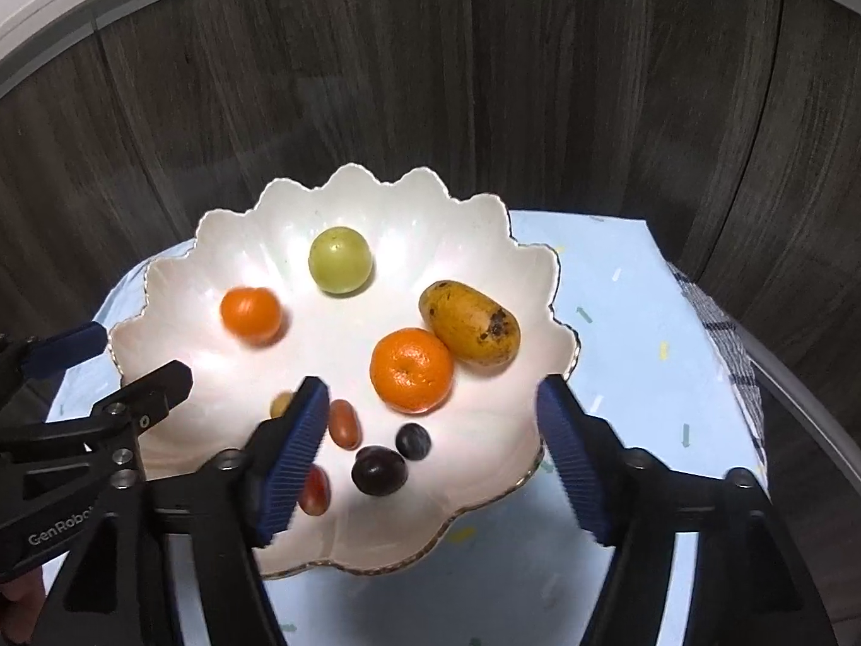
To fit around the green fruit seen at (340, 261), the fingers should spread 46 mm.
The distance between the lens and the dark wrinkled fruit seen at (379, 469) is 171 mm.
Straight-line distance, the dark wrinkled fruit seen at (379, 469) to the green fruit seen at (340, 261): 144 mm.
